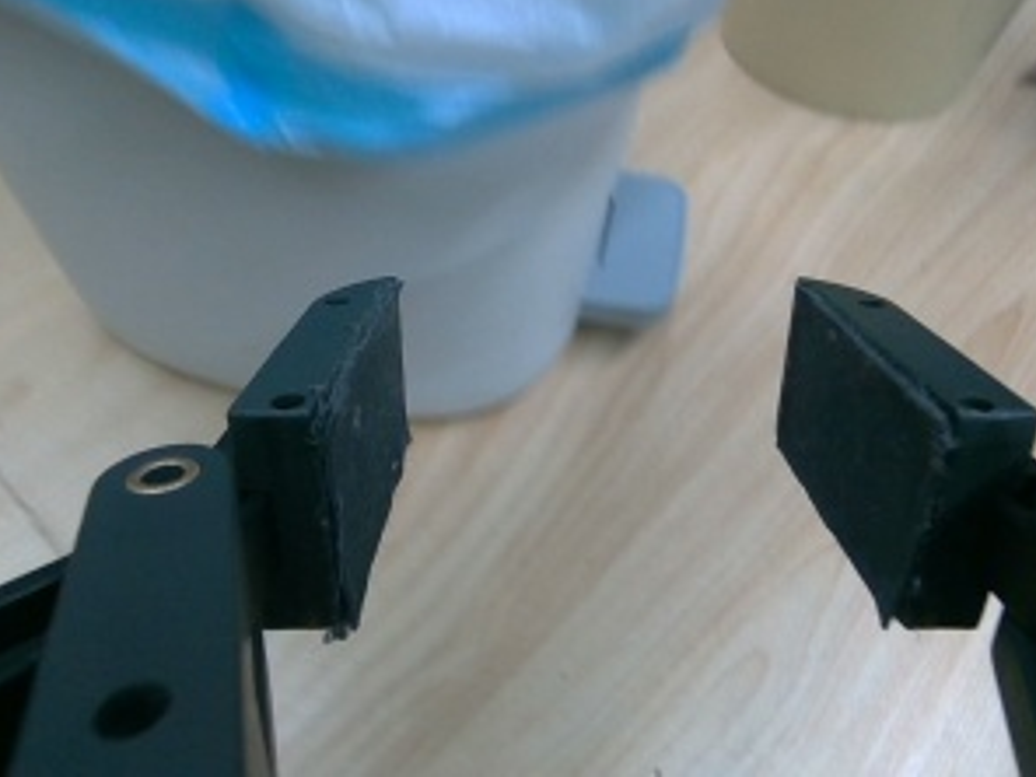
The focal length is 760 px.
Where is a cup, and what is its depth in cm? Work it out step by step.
Position in the image: (866, 15)
Endpoints: (722, 28), (1002, 28)
Size in the image = 1002 - 722 = 280 px
Physical size ≈ 13.1 cm
Depth = focal length · physical size / size in the image = 760 · 13.1 / 280 = 35.6 cm
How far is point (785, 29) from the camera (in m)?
0.367
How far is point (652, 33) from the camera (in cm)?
12.6
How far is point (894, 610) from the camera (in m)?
0.085
